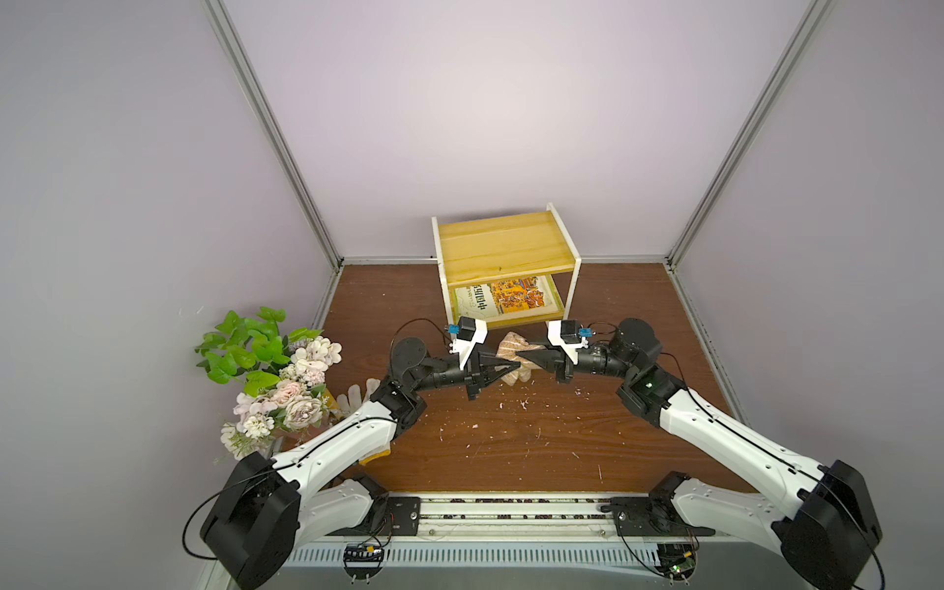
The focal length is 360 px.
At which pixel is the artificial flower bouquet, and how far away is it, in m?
(283, 366), 0.661 m
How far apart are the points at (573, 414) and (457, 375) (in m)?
0.412
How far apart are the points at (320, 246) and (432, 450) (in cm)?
75.3
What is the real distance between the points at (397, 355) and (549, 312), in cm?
43.3
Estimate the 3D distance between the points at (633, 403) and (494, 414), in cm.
41.2
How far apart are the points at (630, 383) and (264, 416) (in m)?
0.609
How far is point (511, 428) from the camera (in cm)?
87.3
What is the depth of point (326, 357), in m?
0.690
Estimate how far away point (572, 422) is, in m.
0.883
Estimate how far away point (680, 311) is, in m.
1.149
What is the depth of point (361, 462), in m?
0.820
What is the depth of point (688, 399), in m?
0.538
